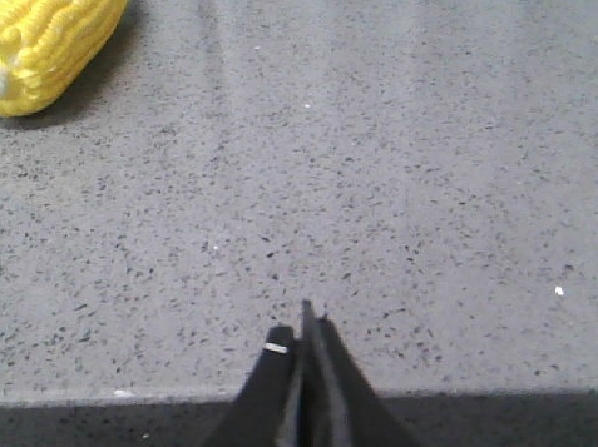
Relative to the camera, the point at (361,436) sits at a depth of 8 cm.
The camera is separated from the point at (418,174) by 25 cm.
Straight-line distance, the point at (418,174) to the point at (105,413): 14 cm.
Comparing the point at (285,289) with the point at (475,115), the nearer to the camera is the point at (285,289).
